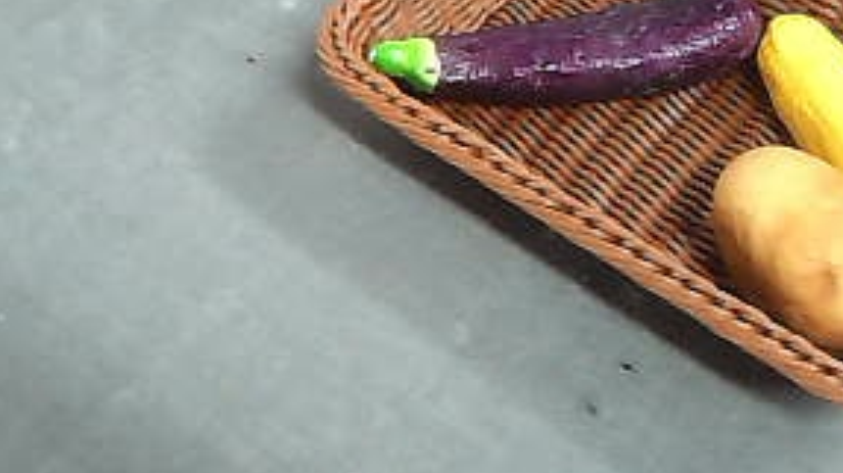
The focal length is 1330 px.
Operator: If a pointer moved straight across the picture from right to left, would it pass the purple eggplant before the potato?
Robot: No
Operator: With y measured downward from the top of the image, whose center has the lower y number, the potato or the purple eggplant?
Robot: The purple eggplant
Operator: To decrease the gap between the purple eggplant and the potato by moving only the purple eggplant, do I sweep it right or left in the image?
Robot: Right
